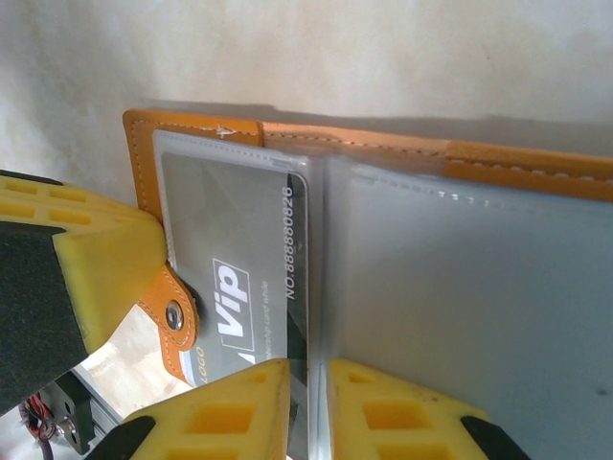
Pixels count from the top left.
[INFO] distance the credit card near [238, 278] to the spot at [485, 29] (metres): 0.080
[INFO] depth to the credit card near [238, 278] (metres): 0.106
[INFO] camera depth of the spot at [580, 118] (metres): 0.058
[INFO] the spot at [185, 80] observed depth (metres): 0.103
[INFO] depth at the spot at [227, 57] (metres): 0.092
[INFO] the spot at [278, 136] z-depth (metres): 0.089
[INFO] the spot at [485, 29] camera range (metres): 0.061
